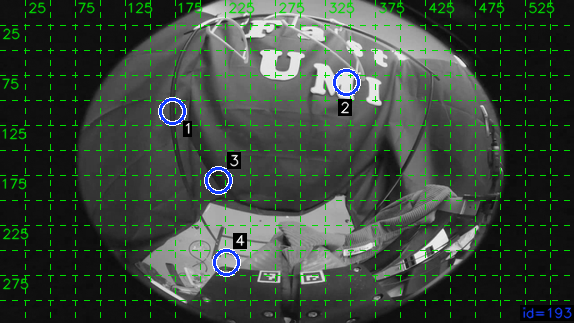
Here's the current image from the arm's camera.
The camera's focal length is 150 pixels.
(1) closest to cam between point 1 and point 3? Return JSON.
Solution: {"answer": "point 1"}
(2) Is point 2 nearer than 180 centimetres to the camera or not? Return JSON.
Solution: {"answer": true}
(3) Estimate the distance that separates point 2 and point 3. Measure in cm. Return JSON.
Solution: {"answer_cm": 142.3}
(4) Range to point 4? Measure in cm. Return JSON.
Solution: {"answer_cm": 74.9}
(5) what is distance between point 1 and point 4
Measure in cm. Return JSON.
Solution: {"answer_cm": 111.1}
